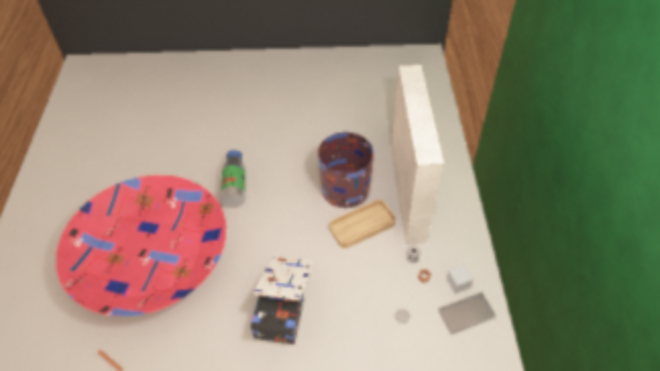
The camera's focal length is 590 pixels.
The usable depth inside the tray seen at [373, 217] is 12 mm.
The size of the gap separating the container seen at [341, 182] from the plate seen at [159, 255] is 177 mm.
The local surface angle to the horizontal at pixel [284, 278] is 33°.
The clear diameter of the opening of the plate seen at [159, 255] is 272 mm.
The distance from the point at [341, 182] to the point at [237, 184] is 189 mm.
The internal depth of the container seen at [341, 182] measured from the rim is 98 mm.
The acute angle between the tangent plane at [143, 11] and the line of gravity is 0°.
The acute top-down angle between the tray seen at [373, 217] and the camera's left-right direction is 28°.
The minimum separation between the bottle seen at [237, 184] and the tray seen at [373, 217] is 157 mm.
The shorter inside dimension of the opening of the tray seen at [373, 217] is 51 mm.
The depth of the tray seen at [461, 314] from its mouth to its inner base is 8 mm.
